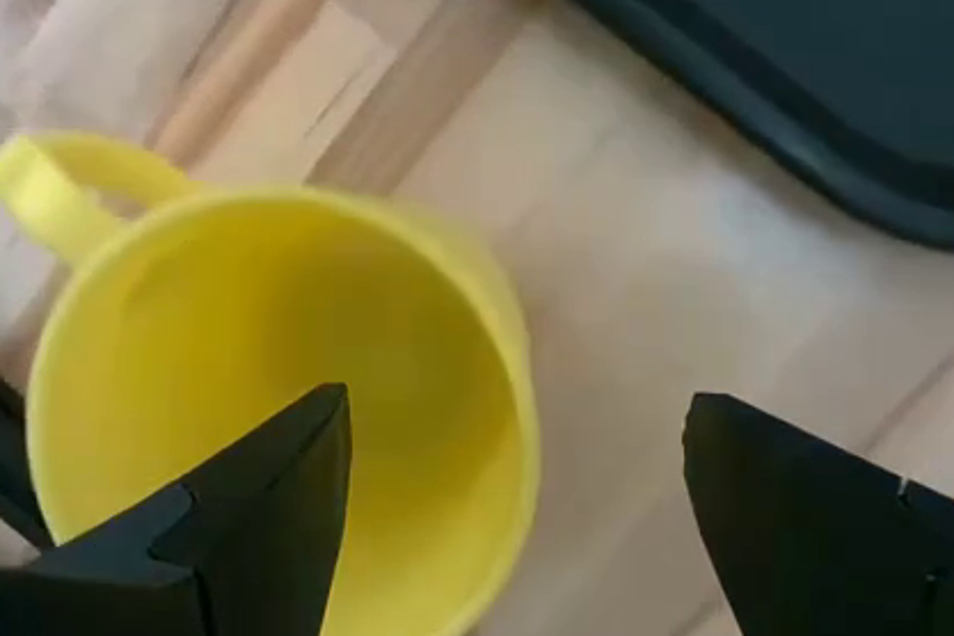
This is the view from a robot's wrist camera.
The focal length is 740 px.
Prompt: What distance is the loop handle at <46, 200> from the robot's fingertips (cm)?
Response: ~12cm

